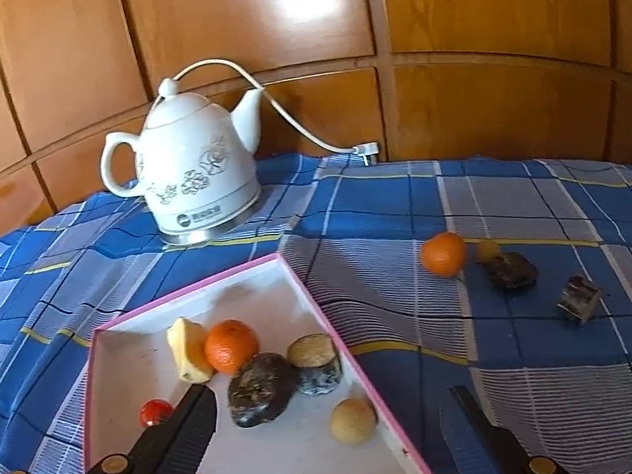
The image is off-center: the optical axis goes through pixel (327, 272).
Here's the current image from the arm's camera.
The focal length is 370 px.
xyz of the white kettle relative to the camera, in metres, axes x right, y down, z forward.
-0.148, -0.155, 0.376
